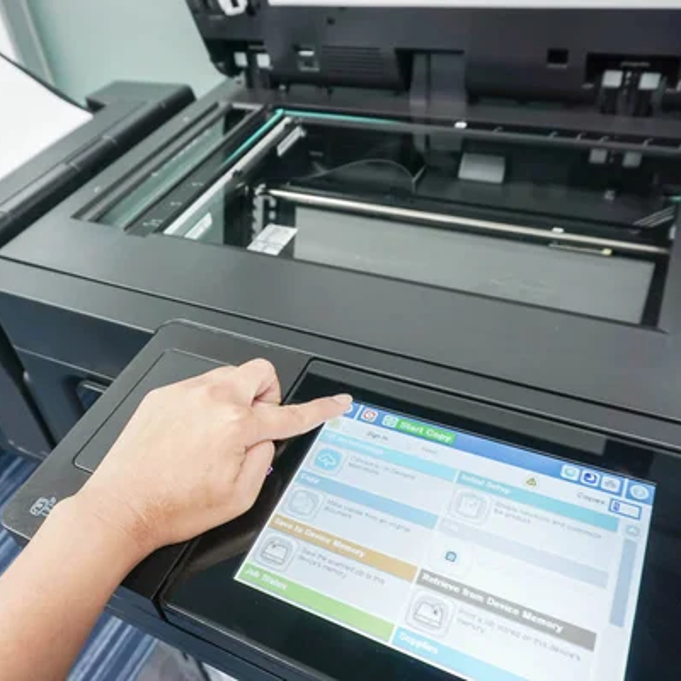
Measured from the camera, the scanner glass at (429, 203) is 25.7 inches away.
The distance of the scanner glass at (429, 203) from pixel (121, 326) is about 10.6 inches.
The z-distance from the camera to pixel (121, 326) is 20.6 inches.
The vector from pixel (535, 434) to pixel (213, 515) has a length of 6.6 inches.
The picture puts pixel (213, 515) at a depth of 16.8 inches.
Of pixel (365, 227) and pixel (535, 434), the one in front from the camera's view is pixel (535, 434).
